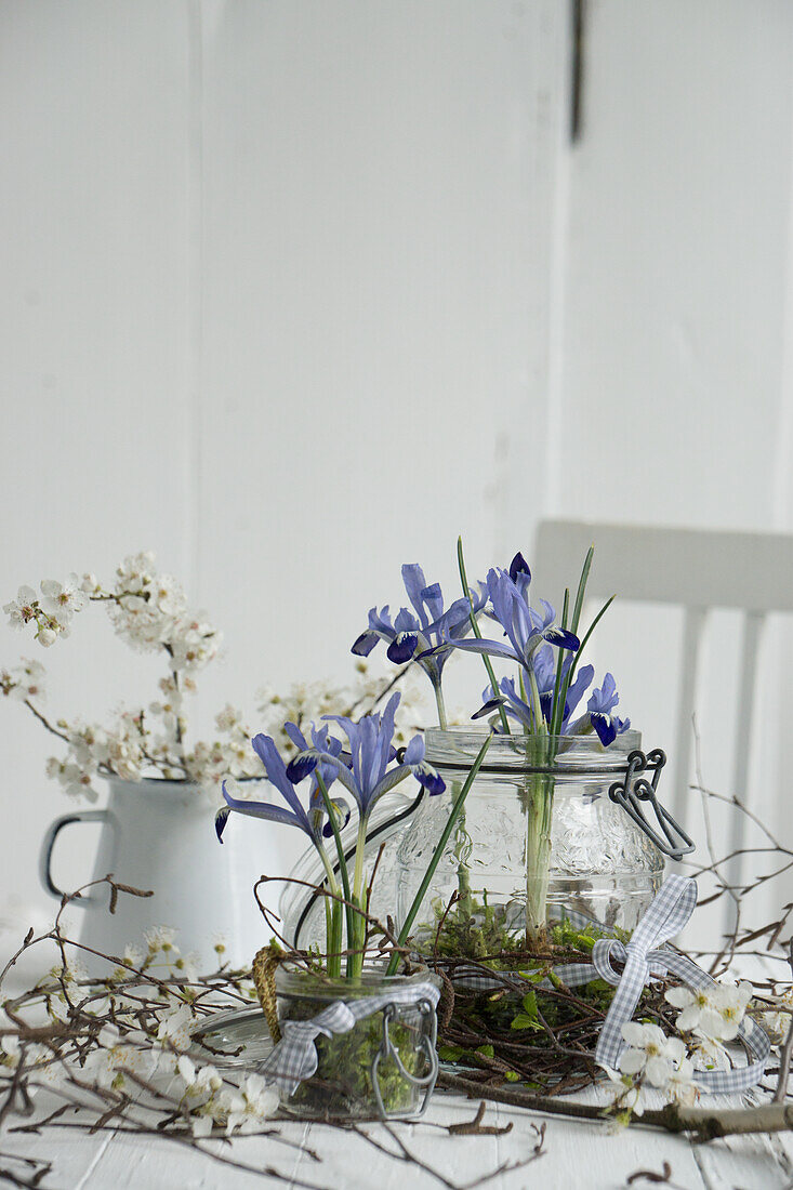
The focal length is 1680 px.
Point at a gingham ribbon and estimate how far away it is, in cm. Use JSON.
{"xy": [636, 976], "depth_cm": 76.0}
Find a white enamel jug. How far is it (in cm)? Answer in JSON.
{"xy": [173, 872], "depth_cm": 95.4}
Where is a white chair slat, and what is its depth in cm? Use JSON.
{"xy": [744, 736], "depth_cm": 135.4}
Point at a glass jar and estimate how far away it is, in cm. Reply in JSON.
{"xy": [525, 843], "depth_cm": 80.1}
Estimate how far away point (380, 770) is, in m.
0.752
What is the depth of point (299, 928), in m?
0.816
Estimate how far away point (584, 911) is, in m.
0.812
